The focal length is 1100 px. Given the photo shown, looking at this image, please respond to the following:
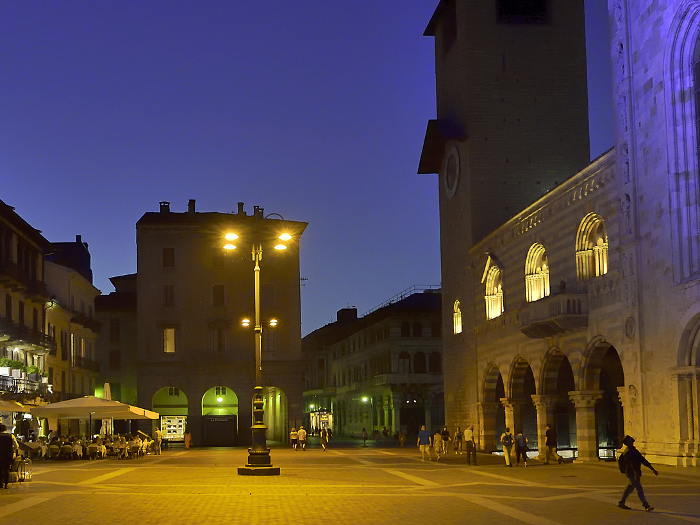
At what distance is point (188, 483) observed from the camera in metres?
25.4

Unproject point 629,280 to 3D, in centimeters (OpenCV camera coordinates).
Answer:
(828, 53, 3328)

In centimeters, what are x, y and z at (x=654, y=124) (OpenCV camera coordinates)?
(873, -397, 3220)

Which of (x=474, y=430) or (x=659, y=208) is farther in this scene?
(x=474, y=430)

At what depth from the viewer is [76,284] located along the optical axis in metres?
65.3

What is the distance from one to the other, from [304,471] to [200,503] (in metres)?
11.8

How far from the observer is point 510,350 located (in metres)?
44.4

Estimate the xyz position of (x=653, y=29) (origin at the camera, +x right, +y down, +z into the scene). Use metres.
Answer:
(8.78, -6.77, 32.44)

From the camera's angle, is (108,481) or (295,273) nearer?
(108,481)

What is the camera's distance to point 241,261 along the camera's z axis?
65.9 metres

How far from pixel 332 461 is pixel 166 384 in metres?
26.0

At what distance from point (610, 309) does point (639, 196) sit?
13.0 feet

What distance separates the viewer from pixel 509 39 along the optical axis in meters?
51.4

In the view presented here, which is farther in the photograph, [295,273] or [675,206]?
[295,273]

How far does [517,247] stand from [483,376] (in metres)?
7.54

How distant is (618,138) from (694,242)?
5.55 meters

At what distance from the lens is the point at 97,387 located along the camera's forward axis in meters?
73.7

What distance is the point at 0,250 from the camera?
48355 mm

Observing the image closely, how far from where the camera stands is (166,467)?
114 feet

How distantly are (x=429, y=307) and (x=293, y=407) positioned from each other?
2044 cm

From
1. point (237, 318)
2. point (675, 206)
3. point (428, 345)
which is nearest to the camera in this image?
point (675, 206)

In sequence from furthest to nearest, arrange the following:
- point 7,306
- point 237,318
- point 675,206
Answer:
point 237,318 > point 7,306 > point 675,206

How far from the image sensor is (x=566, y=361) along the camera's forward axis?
4284 cm
